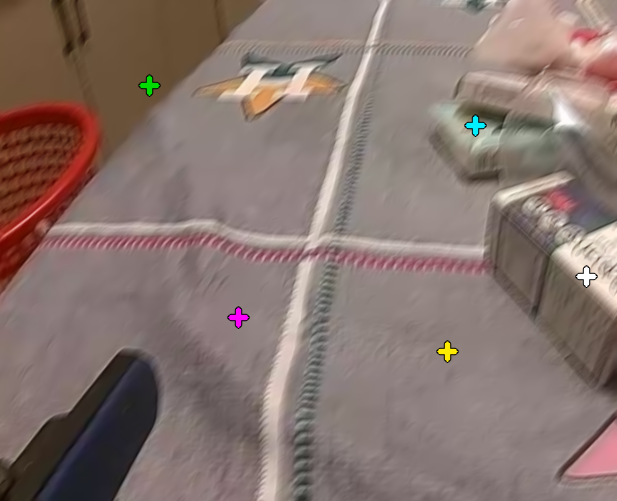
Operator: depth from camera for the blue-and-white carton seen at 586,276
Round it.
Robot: 16 cm
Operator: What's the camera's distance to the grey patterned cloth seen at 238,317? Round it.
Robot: 21 cm
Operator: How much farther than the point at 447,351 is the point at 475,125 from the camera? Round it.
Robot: 8 cm
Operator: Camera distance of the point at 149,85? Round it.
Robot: 137 cm
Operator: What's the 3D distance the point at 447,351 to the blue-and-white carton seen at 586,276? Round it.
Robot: 5 cm
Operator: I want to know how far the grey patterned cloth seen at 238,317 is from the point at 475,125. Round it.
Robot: 15 cm
